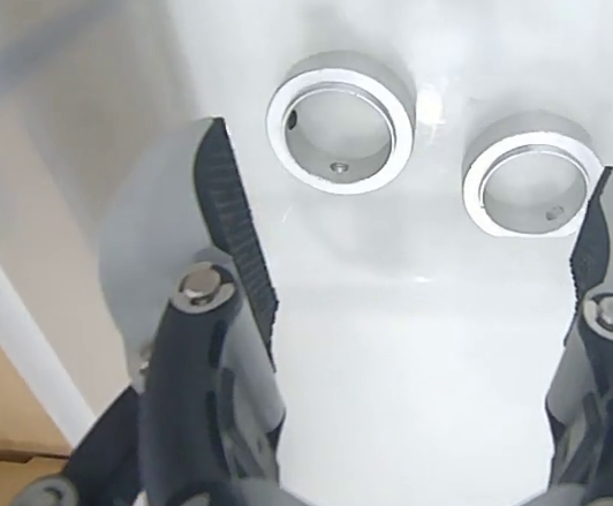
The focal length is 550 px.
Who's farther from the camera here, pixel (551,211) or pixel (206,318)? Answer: pixel (551,211)
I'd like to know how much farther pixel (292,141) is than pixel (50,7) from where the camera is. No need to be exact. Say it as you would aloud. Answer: six centimetres
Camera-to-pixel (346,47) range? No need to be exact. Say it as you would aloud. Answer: eighteen centimetres
